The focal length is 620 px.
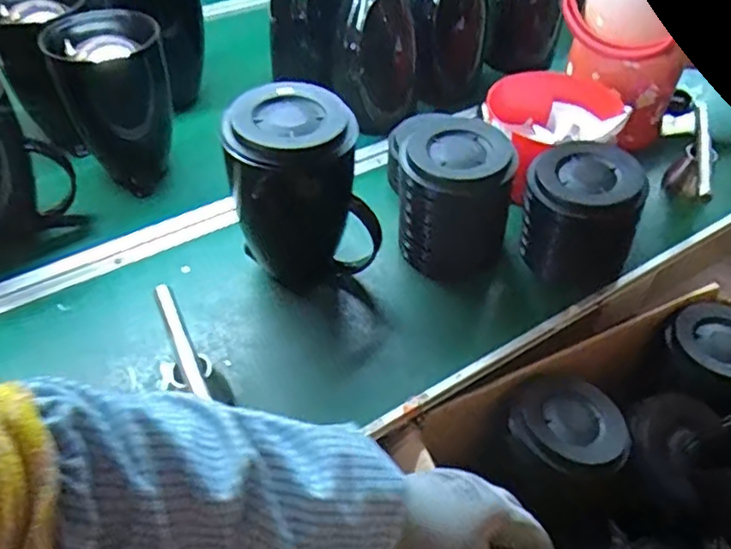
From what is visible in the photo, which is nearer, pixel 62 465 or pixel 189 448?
pixel 62 465

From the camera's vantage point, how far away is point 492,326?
672 mm

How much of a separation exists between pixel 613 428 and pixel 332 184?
0.380m

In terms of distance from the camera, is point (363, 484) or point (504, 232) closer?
point (363, 484)

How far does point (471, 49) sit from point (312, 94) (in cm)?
46.1

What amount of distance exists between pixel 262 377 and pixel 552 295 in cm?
33.5

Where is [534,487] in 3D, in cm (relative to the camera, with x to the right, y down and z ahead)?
(18.5, 23.4, 67.5)

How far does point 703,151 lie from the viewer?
2.587ft

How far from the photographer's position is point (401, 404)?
1.960 ft

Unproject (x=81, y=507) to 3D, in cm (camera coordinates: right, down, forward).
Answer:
(-13.3, 10.9, 28.8)

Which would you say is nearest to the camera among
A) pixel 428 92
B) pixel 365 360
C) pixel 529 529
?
pixel 529 529

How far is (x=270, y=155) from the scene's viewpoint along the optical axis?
21.59 inches

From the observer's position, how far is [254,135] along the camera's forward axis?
1.842 feet

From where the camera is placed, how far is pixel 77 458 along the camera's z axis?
0.957 feet

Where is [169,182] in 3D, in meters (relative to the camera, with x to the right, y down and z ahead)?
(-0.256, -0.120, 0.805)

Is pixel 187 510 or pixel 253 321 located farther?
pixel 253 321

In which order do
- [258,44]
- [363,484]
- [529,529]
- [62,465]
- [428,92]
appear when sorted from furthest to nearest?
[258,44]
[428,92]
[529,529]
[363,484]
[62,465]

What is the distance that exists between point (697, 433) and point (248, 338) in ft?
1.556

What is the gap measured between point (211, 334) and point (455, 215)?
298mm

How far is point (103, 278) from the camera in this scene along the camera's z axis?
2.276 feet

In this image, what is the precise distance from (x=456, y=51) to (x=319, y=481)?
0.766 meters

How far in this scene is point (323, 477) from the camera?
0.361 m

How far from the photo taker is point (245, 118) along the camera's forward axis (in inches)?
22.68
